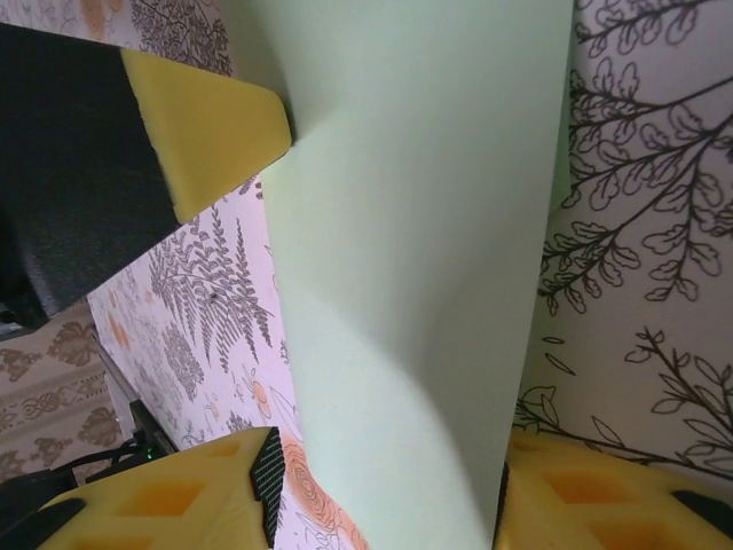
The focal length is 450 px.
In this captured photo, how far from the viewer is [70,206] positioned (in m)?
0.084

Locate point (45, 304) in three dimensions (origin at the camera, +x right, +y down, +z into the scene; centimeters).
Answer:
(-6.3, 0.6, 8.6)

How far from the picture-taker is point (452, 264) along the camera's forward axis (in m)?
0.089

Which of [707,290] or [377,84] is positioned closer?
[707,290]

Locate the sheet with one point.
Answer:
[424,229]

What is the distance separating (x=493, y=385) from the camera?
0.087 meters

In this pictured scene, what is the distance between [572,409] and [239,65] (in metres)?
0.125

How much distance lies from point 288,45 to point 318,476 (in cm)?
14.6

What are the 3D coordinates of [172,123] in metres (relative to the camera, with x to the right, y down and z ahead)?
(-0.040, -0.031, 0.090)

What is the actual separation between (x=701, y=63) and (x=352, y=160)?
2.66 inches

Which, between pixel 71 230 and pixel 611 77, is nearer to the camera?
pixel 611 77

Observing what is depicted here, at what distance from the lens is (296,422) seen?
0.174m

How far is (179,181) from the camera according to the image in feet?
0.301

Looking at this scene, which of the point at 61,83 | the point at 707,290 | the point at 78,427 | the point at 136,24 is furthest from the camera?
the point at 78,427

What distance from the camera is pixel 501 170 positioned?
7.6cm

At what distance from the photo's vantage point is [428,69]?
81mm

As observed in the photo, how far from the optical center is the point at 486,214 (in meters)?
0.080

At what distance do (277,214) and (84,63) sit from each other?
2.51 inches
